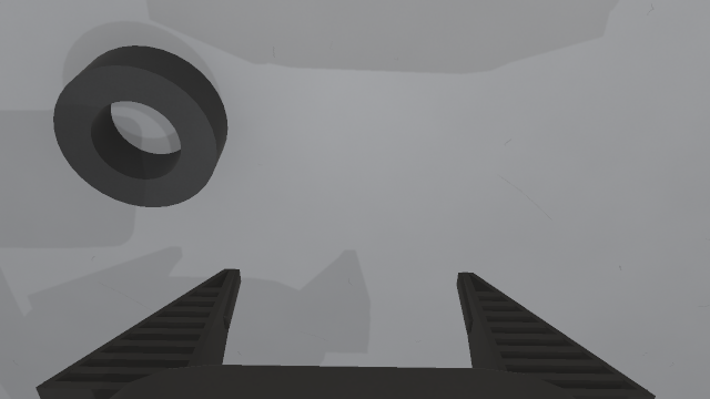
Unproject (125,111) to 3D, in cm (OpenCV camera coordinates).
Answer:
(-8.8, -3.4, 22.0)

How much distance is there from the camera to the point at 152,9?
19.7 cm

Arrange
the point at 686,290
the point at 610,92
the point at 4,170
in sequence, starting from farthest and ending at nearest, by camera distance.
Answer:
the point at 686,290 > the point at 4,170 > the point at 610,92

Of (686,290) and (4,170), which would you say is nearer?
(4,170)

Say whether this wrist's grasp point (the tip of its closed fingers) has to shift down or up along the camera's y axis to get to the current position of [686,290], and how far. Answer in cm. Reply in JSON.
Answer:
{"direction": "down", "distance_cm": 2.1}

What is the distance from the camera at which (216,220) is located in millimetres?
249

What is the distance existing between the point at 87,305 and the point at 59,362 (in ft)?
0.169

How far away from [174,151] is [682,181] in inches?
8.09

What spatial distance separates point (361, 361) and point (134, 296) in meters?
0.118

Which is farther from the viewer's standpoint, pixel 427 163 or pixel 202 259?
pixel 202 259

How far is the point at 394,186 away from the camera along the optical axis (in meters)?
0.236

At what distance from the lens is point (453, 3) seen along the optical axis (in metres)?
0.194

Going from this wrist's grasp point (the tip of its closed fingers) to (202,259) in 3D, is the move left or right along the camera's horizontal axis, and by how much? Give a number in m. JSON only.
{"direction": "left", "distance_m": 0.068}

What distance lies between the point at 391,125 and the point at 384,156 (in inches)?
0.55

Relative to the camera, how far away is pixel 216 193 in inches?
9.47

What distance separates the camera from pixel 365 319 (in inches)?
11.07

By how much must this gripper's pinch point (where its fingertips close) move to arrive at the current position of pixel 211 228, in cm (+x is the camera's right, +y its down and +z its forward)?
(-6.2, -0.9, 9.0)

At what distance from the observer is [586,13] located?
19.4cm

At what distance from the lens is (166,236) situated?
25.5cm

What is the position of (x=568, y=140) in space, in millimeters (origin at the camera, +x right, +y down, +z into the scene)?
(83, -23, 222)

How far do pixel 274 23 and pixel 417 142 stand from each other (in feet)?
0.230

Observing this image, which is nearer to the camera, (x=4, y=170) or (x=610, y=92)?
(x=610, y=92)

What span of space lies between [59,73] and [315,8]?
9.9 cm

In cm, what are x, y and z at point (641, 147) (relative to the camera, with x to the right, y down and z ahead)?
(11.2, -2.0, 22.3)

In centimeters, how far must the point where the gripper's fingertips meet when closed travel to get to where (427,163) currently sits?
8.3

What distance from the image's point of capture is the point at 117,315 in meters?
0.284

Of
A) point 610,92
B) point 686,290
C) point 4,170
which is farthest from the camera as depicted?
point 686,290
